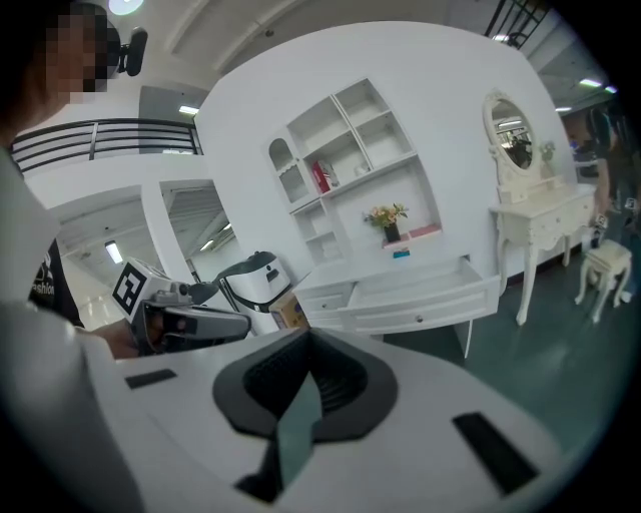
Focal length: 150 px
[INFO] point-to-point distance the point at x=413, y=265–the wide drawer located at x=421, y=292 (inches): 5.3
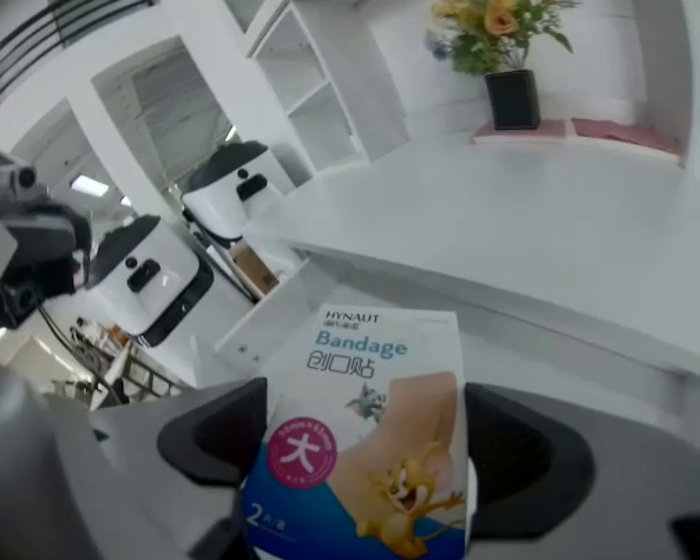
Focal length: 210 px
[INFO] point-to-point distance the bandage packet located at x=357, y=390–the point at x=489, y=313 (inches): 9.0
